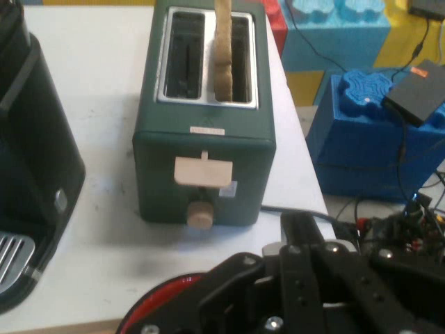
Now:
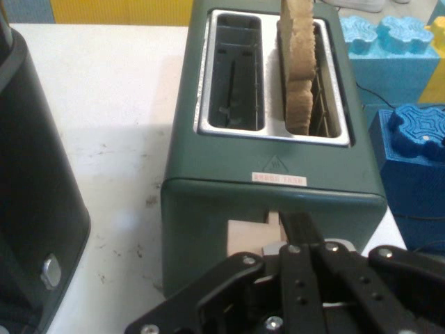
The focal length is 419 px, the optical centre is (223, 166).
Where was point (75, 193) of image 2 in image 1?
[73, 146]
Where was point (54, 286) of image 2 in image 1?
[63, 211]
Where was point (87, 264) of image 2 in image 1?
[85, 197]
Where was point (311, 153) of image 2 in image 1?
[230, 114]
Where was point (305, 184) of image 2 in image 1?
[224, 133]
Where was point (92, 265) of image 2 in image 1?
[88, 198]
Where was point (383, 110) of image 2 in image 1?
[335, 76]
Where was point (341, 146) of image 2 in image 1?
[252, 108]
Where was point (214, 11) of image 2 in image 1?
[170, 8]
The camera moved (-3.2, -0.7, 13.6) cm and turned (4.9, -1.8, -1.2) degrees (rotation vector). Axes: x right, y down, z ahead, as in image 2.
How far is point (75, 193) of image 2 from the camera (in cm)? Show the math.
Match in image 1: (73, 146)
Lens distortion: small
Without the rotation = (73, 146) rotated by (-4.9, 1.8, 1.2) degrees = (88, 179)
Parallax in y = 179 - 193 = -14 px
Pixels from centre = 179 - 166 = 13 px
Depth = (focal length × move down - pixels from centre × move ahead) / parallax = (419 × (-0.7) - 13 × 13.6) / (-14) = (-293.3 - 176.8) / (-14) = -470.1 / (-14) = 33.6 cm
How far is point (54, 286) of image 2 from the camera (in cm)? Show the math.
Match in image 1: (63, 211)
Lens distortion: small
Without the rotation = (63, 211) rotated by (-4.9, 1.8, 1.2) degrees = (75, 244)
Parallax in y = 244 - 286 = -42 px
Pixels from centre = 244 - 166 = 78 px
Depth = (focal length × move down - pixels from centre × move ahead) / parallax = (419 × (-0.7) - 78 × 13.6) / (-42) = (-293.3 - 1060.8) / (-42) = -1354.1 / (-42) = 32.2 cm
